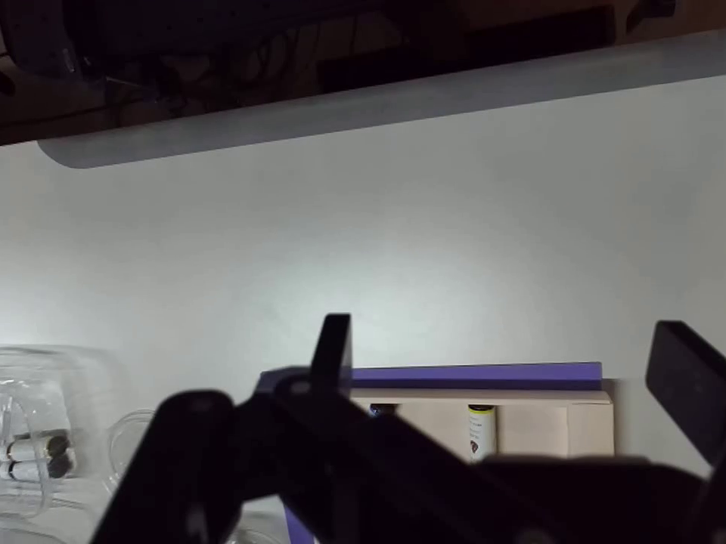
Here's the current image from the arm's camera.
Looking at this photo, what's the depth of point x=560, y=132? Use cm.
Answer: 44.6 cm.
Looking at this photo, what's the depth of point x=237, y=75? Use cm.
Answer: 139.4 cm.
Looking at this photo, what's the depth of point x=339, y=377? Use cm.
Answer: 12.8 cm.
Looking at this photo, what's the depth of point x=618, y=245? Use cm.
Answer: 45.1 cm.
Looking at this photo, what's the depth of point x=355, y=97? Use cm.
Answer: 49.0 cm.
